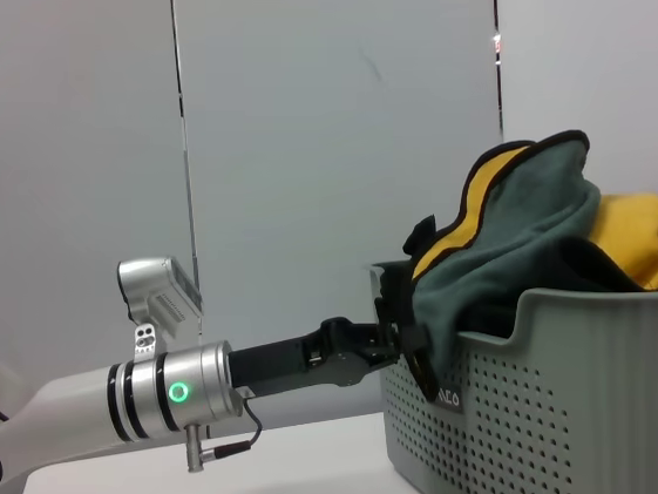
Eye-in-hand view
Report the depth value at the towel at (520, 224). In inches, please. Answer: About 20.1 inches
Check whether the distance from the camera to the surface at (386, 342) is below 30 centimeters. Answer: No
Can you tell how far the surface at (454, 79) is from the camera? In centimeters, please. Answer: About 86.6 centimeters
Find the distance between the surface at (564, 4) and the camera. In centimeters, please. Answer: About 76.0 centimeters
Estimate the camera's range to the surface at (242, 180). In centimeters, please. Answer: About 79.6 centimeters
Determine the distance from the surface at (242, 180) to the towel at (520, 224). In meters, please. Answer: About 0.375 meters
